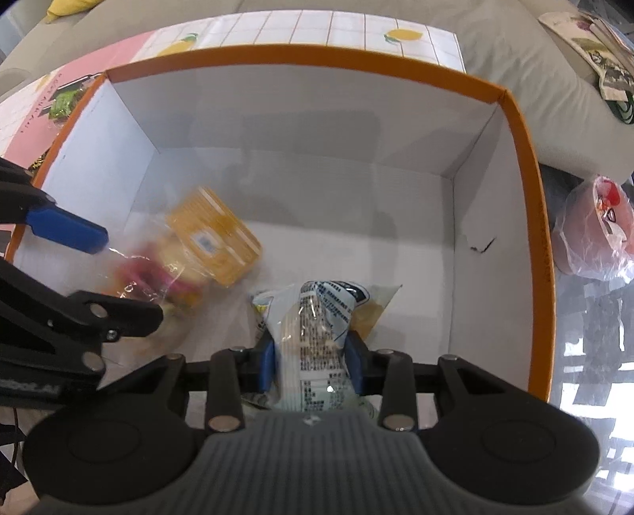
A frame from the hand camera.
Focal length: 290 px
the spot at pixel (453, 46) depth: 0.331 metres
the spot at pixel (442, 259) depth: 0.220 metres
the spot at pixel (69, 304) depth: 0.069 metres
the spot at pixel (449, 223) depth: 0.227 metres
the spot at pixel (173, 43) depth: 0.337 metres
the spot at pixel (271, 207) depth: 0.237 metres
the spot at pixel (512, 157) depth from viewpoint: 0.141 metres
